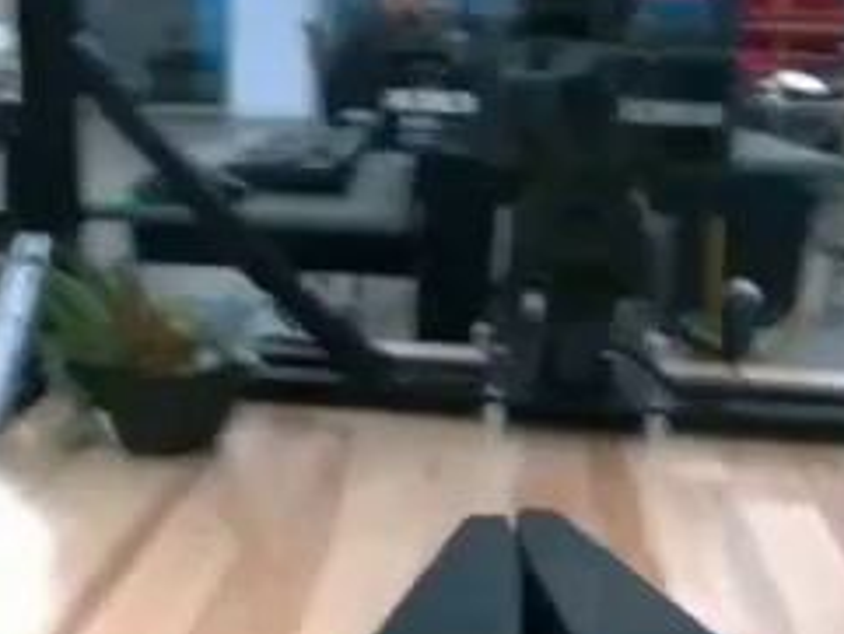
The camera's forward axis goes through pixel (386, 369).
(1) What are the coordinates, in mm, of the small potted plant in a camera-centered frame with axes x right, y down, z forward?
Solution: (-144, -7, 651)
